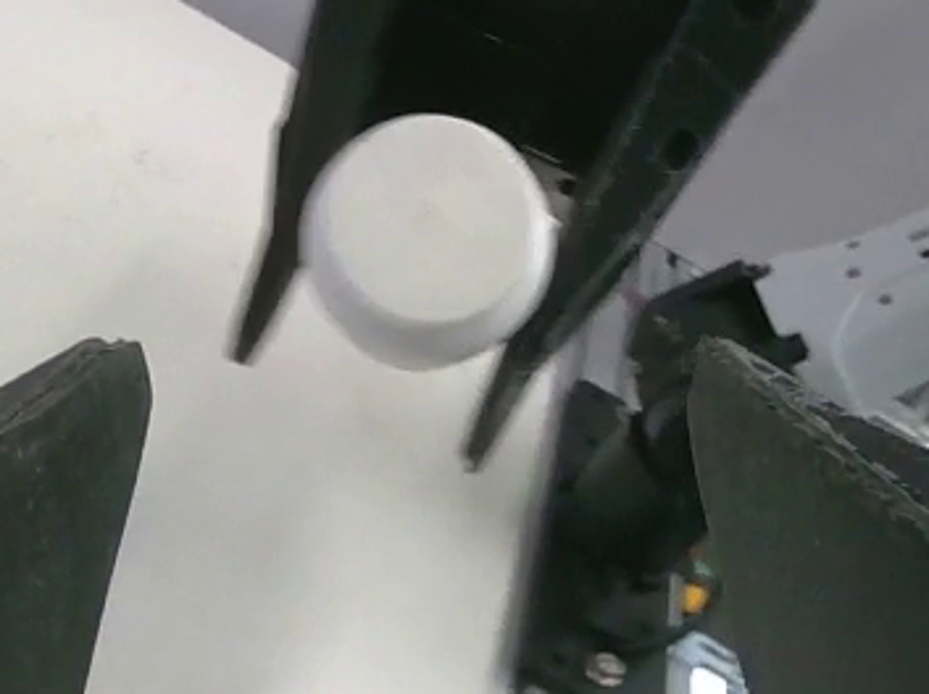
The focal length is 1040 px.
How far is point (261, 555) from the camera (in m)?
0.41
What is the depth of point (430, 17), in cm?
23.6
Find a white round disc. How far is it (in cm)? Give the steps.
Pixel: (430, 227)
Endpoints: (341, 327), (516, 153)
Size in the image = sqrt((516 - 341)^2 + (327 - 153)^2) = 247 px
Actual size ≈ 4.7 cm
Depth = focal length * actual size / size in the image = 1040 * 4.7 / 247 = 19.8 cm
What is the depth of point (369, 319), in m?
0.19
